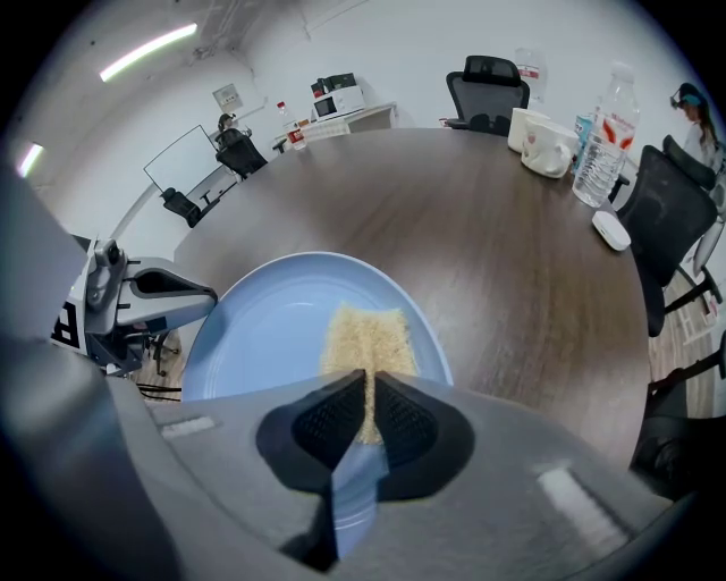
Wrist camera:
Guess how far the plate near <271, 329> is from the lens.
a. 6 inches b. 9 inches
a
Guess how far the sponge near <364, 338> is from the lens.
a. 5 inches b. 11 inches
a
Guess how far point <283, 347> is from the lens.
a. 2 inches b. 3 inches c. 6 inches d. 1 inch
c
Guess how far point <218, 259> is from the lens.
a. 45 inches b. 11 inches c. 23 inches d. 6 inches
b
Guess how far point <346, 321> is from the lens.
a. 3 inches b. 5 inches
b
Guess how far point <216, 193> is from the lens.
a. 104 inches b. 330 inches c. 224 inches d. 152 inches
a
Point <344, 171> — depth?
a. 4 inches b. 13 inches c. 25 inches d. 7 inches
b
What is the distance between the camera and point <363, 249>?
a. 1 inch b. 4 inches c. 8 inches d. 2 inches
c
